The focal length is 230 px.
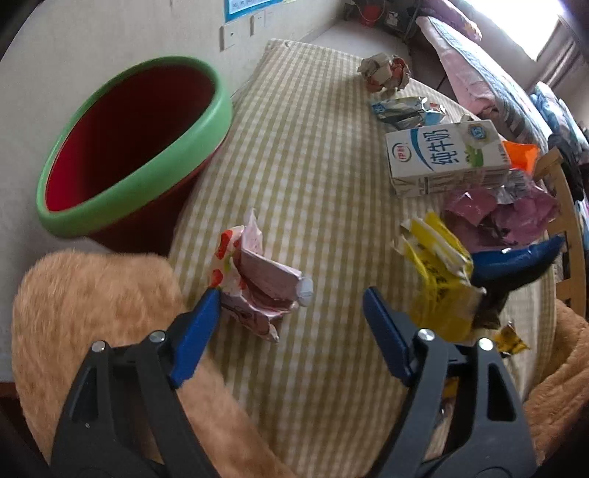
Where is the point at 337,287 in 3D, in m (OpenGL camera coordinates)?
(0.031, -0.040, -0.158)

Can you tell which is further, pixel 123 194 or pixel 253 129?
pixel 253 129

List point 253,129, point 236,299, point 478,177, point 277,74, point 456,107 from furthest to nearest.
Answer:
point 456,107, point 277,74, point 253,129, point 478,177, point 236,299

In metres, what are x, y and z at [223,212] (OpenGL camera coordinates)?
(-0.052, 0.014, -0.163)

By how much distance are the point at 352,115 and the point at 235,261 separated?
0.670ft

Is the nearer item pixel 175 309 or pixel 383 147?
pixel 175 309

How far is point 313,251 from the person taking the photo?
0.164 meters

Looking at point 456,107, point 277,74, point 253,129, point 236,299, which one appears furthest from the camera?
point 456,107

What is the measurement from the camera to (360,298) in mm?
157

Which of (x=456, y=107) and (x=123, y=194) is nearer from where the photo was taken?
(x=123, y=194)

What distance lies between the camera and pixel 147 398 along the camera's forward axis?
0.134ft

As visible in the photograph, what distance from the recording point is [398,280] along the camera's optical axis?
165mm

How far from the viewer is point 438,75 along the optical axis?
2.240 ft

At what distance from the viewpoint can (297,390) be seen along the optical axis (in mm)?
128

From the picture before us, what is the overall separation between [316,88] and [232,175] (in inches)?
6.31

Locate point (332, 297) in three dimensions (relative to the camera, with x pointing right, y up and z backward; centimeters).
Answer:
(2.8, -4.7, -15.5)

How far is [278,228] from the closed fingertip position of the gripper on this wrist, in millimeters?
52

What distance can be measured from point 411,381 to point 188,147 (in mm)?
178

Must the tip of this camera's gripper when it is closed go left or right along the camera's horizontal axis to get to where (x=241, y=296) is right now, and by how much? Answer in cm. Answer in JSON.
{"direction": "left", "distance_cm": 2.5}

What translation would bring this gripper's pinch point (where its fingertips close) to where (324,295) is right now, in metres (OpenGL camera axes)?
(0.022, -0.011, -0.024)

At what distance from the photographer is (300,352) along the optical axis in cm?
13.8

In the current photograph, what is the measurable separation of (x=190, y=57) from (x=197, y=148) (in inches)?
6.36

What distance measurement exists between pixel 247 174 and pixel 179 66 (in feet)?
0.609

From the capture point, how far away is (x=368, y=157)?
0.667 feet

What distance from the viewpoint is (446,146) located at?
14.6 centimetres

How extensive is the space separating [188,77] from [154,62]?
6.8 cm

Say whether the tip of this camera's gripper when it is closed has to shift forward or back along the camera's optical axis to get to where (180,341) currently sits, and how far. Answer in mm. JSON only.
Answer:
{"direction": "back", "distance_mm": 61}
